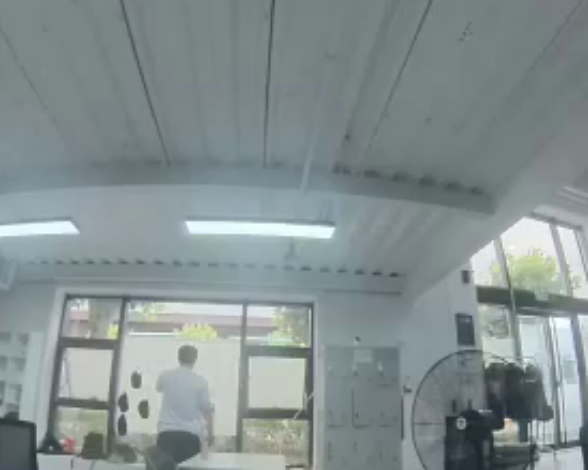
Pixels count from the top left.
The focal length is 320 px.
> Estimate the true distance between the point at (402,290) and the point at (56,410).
~5.67 m
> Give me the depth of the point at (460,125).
The depth is 2.43 m.
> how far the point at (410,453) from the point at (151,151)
Best guess: 4.40 m.
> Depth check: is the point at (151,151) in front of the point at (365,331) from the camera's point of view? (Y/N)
Y
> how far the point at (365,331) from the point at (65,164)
approx 4.29 m
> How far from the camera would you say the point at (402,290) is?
Close to 4.93 m.
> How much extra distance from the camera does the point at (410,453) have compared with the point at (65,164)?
0.61 m behind.
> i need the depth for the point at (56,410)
I'd say 3.73 m.
